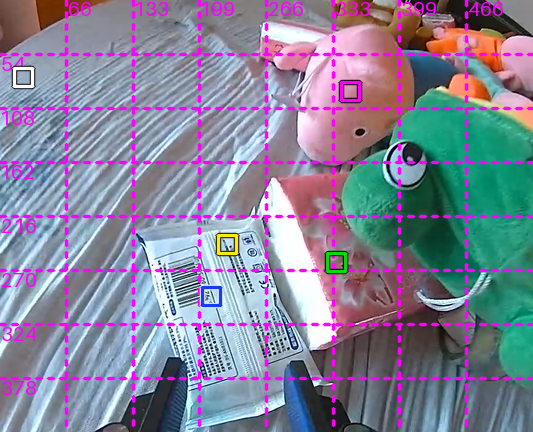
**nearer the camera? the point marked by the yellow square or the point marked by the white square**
point marked by the yellow square

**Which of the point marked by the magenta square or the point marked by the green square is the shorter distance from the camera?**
point marked by the green square

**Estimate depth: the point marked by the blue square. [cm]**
16

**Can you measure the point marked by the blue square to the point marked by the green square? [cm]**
6

